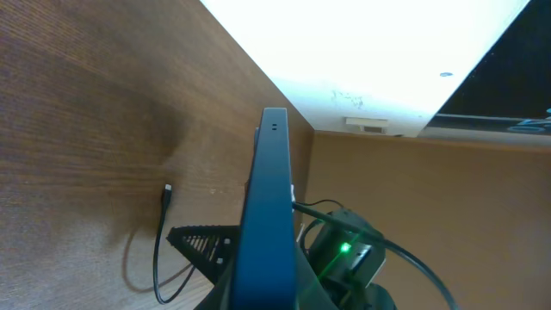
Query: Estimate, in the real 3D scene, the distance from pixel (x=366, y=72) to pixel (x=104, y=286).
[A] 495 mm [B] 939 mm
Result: A
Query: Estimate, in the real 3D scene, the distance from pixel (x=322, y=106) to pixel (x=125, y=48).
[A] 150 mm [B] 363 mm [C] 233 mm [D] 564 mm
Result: D
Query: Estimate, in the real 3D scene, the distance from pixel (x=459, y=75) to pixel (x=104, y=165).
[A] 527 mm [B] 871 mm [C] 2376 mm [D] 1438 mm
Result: A
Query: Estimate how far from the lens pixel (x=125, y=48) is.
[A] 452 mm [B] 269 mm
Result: B
